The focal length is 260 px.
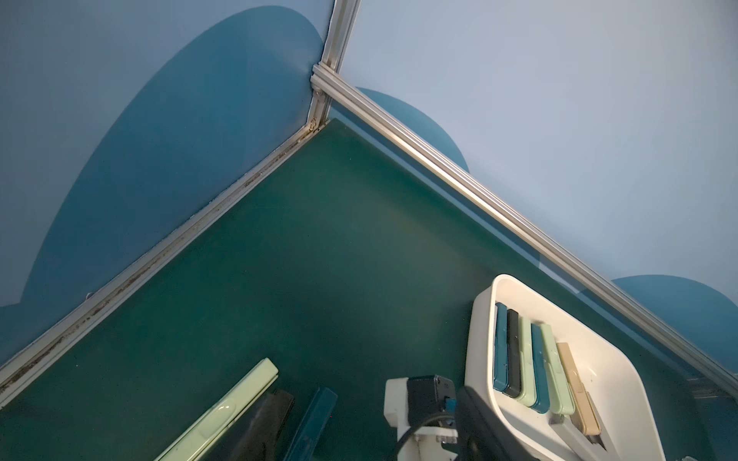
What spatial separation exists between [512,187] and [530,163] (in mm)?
58

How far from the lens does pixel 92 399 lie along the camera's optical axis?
23.8 cm

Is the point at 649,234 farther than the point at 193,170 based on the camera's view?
Yes

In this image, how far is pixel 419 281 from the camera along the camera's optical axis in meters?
0.45

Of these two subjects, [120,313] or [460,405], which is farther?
[120,313]

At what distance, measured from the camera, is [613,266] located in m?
0.58

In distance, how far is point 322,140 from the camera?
0.51m

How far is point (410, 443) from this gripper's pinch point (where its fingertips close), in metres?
0.11

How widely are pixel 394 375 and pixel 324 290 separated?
5.81 inches

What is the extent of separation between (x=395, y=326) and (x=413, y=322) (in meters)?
0.03

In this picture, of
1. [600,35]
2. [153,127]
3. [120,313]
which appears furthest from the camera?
[600,35]

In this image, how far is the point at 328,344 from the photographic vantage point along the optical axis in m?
0.34

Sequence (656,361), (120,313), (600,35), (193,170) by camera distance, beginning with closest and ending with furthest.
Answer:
(120,313) → (193,170) → (600,35) → (656,361)

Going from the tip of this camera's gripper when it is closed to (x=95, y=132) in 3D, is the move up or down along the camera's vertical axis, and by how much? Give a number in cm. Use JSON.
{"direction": "up", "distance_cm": 13.1}

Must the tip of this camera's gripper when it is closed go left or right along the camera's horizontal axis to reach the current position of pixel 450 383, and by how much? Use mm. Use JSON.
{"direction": "right", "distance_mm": 61}

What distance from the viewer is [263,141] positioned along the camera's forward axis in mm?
439

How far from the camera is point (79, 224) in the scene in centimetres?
23.0

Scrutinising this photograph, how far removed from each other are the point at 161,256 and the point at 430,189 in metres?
0.49

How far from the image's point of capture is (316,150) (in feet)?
1.62

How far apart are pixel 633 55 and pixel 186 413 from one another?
0.70 m

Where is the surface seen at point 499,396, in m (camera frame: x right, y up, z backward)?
(0.208, -0.229, -0.401)

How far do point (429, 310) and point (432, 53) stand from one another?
417 mm

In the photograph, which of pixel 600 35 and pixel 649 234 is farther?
pixel 649 234

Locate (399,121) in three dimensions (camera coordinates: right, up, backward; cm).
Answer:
(6.9, 22.5, -53.0)

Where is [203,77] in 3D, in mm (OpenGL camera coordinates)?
(-172, 161, -273)

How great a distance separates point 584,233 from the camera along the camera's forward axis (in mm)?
560

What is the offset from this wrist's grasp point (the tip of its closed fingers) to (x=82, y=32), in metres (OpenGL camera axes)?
(-0.187, 0.179, -0.075)
